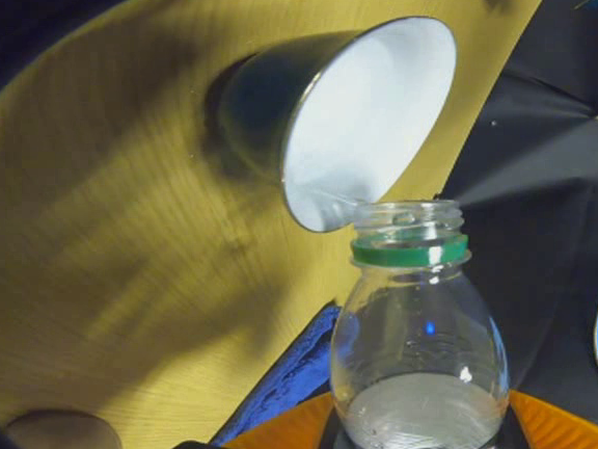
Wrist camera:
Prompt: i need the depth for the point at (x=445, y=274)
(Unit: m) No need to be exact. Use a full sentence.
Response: From where the picture was taken, the point at (x=445, y=274) is about 0.08 m away.

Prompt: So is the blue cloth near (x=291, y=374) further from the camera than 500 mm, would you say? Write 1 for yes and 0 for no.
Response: 0

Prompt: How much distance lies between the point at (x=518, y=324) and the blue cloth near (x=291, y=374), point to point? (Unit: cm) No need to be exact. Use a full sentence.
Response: In the real scene, the point at (x=518, y=324) and the blue cloth near (x=291, y=374) are separated by 35 cm, point to point.

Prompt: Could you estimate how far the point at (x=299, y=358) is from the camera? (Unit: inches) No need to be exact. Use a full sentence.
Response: The z-distance from the camera to the point at (x=299, y=358) is 12 in.

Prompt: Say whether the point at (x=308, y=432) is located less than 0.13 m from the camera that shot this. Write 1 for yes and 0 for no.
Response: 1

